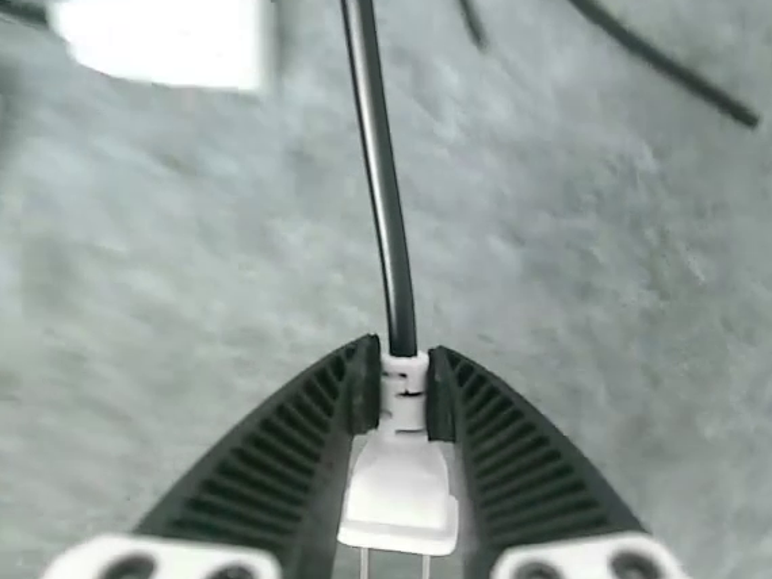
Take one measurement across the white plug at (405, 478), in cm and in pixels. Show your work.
True size ≈ 4.2 cm
Endpoints: (395, 550), (424, 354)
Apparent size = sqrt((424 - 395)^2 + (550 - 354)^2) = 198 px
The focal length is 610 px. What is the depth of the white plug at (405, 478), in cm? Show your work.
Distance from the camera = focal length * true size / apparent size = 610 * 4.2 / 198 = 12.9 cm
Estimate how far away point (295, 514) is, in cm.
8.4
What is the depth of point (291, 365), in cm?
21.8
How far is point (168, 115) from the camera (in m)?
0.20
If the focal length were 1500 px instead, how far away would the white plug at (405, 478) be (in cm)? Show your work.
Distance from the camera = focal length * true size / apparent size = 1500 * 4.2 / 198 = 31.8 cm
